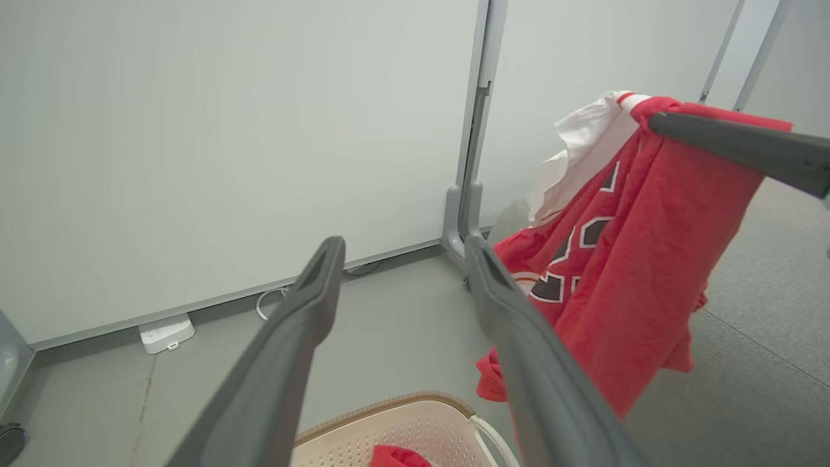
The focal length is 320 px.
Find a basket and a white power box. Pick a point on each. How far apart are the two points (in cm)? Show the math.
Basket: pixel (425, 422), depth ~ 44.7 cm
White power box: pixel (168, 331), depth ~ 65.8 cm
Gap across the image ~ 54.6 cm
Depth gap = 65.8 - 44.7 = 21.1 cm
Straight-line distance = sqrt(gap across the image**2 + depth gap**2) = sqrt(54.6**2 + 21.1**2) = 58.5 cm
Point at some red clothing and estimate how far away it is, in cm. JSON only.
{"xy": [618, 296], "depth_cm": 19.1}
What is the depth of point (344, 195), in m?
0.72
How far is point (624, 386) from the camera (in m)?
0.20
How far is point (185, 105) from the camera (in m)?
0.51
